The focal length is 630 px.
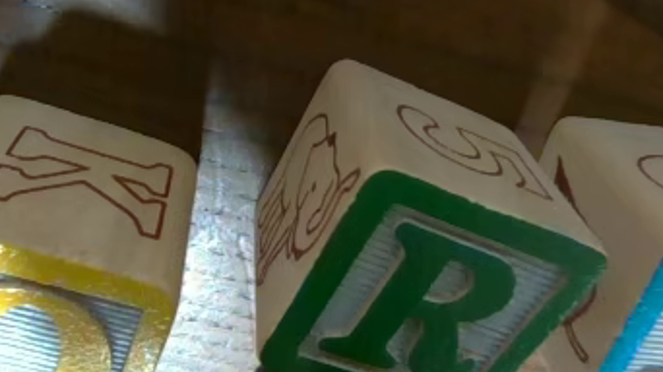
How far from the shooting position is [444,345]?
73 mm

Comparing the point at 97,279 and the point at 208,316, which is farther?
the point at 208,316

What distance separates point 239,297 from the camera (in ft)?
0.346

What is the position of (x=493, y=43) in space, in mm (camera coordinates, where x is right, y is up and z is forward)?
(22, 19, 87)

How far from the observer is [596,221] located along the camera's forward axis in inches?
3.20

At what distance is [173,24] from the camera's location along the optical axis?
80 mm

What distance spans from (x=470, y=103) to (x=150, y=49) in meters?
0.045

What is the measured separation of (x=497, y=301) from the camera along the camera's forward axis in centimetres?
7.0

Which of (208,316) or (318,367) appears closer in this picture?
(318,367)

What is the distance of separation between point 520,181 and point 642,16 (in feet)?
0.108

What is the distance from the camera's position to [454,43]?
0.283 feet

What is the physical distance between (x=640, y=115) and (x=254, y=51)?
0.058 m

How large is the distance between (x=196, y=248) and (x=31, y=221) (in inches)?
1.49

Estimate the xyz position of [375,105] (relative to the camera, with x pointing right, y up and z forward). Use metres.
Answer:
(0.005, 0.010, 0.076)

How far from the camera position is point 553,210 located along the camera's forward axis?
71mm

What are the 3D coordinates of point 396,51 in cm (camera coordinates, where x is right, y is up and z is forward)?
(0.9, 1.8, 8.6)

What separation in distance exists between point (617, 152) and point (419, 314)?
0.120 feet

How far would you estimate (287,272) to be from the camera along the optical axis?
0.072m

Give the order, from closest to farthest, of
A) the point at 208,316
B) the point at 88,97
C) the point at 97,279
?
the point at 97,279, the point at 88,97, the point at 208,316

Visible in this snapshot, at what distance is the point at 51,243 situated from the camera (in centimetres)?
6.2

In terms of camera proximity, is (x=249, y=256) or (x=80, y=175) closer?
(x=80, y=175)

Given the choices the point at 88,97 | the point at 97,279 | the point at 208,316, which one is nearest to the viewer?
the point at 97,279
